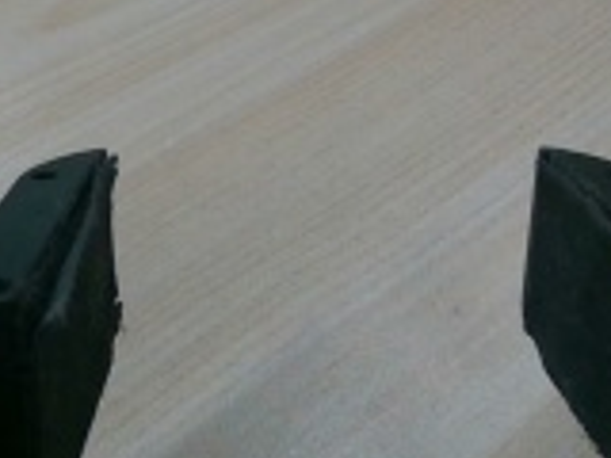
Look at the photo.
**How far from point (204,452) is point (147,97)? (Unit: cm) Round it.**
Around 10 cm.

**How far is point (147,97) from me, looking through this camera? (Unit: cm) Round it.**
Around 23 cm.

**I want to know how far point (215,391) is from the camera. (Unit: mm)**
Around 177 mm.

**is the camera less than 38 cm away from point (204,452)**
Yes.

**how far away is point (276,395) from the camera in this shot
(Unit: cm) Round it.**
Around 18 cm.

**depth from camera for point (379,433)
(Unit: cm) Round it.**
Around 17 cm.

